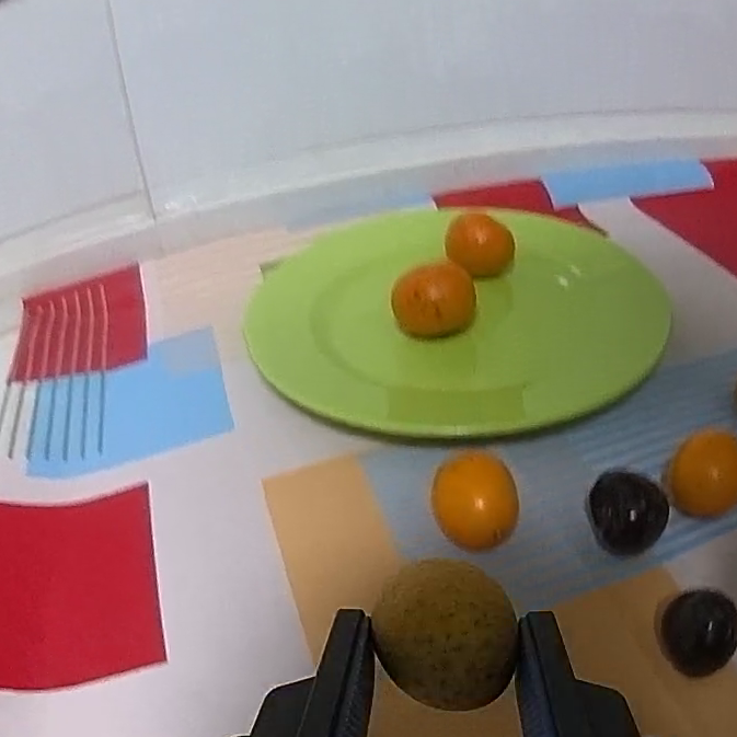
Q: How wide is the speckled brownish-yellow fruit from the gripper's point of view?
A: 2.4 centimeters
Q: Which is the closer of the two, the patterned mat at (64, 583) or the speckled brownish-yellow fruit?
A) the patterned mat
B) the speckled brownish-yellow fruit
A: B
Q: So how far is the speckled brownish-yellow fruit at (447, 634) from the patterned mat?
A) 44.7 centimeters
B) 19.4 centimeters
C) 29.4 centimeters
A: B
